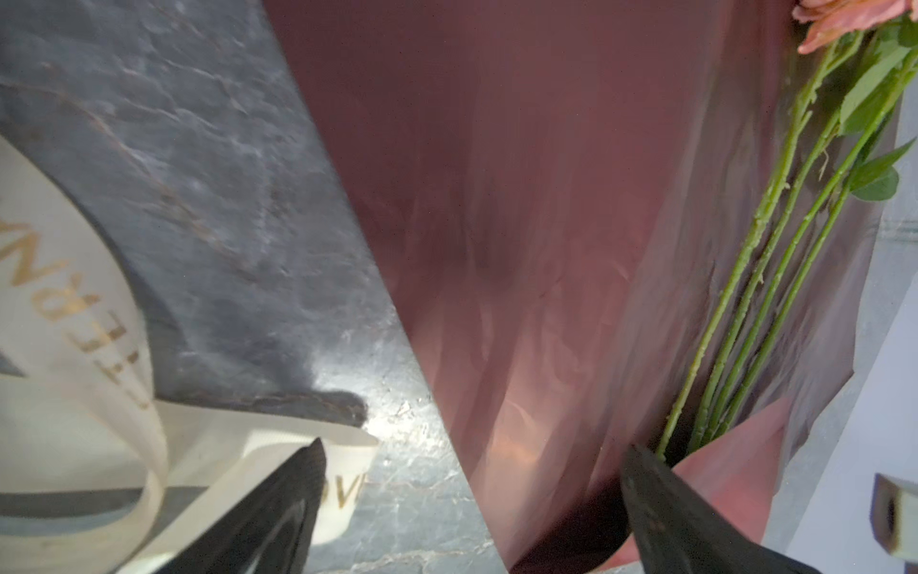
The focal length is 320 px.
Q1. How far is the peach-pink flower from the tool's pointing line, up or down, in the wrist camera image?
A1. Shift 0.13 m up to line up.

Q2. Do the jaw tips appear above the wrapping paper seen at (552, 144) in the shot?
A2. No.

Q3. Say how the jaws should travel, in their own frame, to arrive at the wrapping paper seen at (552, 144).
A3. The wrapping paper seen at (552, 144) is 0.04 m to the right, 0.08 m up and 0.09 m forward.

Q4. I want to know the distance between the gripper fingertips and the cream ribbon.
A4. About 0.08 m from the cream ribbon.

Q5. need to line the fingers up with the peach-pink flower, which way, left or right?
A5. My answer: right.

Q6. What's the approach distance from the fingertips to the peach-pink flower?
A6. Approximately 0.17 m.

